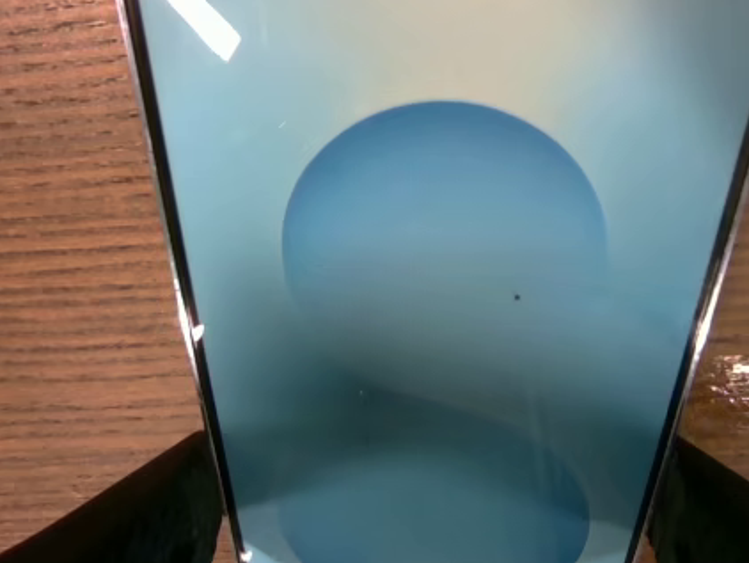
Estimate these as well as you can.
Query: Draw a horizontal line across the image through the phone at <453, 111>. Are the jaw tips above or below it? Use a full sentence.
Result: In the image, the jaw tips are below the phone at <453, 111>.
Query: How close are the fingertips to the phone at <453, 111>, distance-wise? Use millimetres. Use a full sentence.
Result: Distance from the claw tips to the phone at <453, 111> is estimated at 59 mm.
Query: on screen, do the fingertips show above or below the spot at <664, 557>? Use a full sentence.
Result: In the frame, the fingertips are above the spot at <664, 557>.
